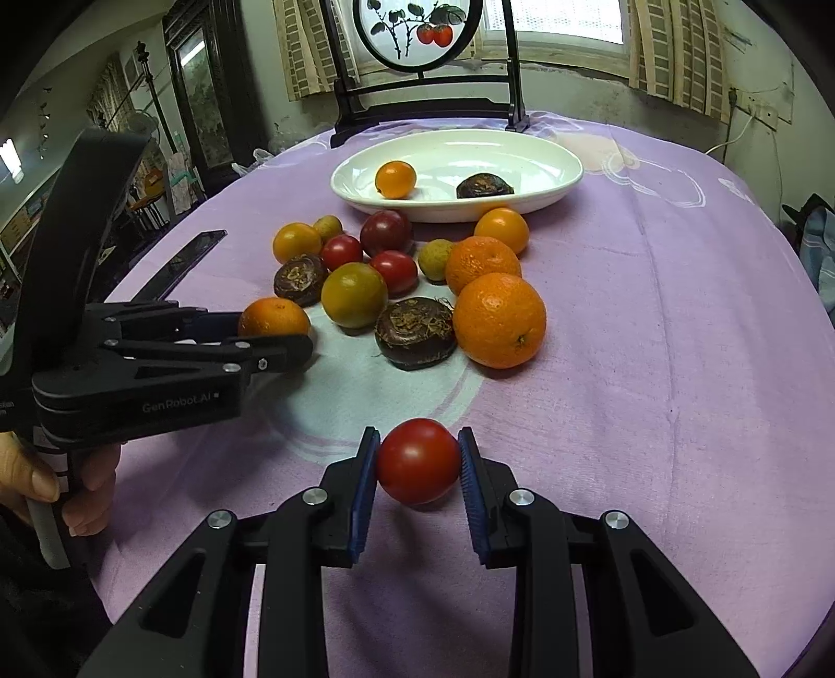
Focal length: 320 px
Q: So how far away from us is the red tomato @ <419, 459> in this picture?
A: 3.9 in
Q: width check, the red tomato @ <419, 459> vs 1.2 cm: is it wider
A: yes
